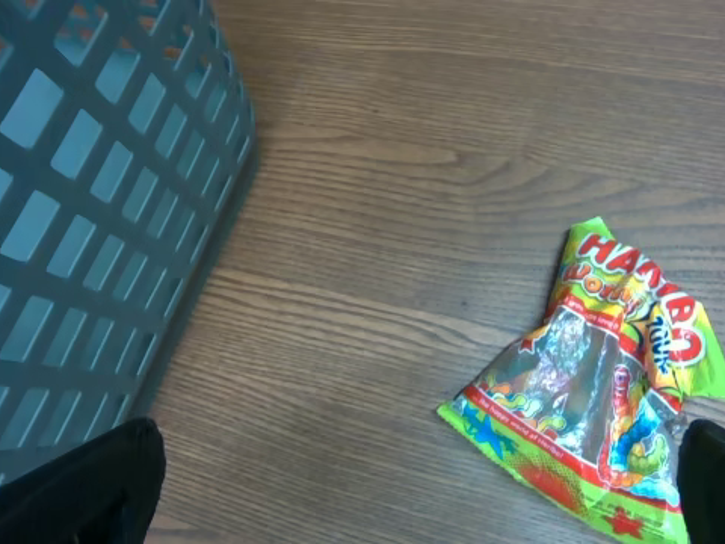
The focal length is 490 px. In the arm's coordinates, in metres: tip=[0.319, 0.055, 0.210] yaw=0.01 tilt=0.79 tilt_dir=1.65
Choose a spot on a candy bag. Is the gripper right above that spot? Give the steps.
Candy bag: at (568, 410)
Where the gripper would land: (439, 446)
Offset right in the image: about 0.071 m
Offset up in the image: about 0.019 m
Image right, in the arm's axes = (cos(yaw), sin(yaw)) = (cos(0.01), sin(0.01)) = (1.000, 0.010)
Image up, in the arm's axes = (-sin(yaw), cos(yaw)) = (-0.010, 1.000)
Move = offset right * image right + offset up * image up = 0.071 * (1.000, 0.010) + 0.019 * (-0.010, 1.000) = (0.071, 0.020) m
New position = tip + move = (0.319, 0.055) + (0.071, 0.020) = (0.390, 0.075) m
Length of the move = sqrt(0.071^2 + 0.020^2) = 0.074 m
Lined up (within 0.02 m)? 0.074 >= 0.02, so no
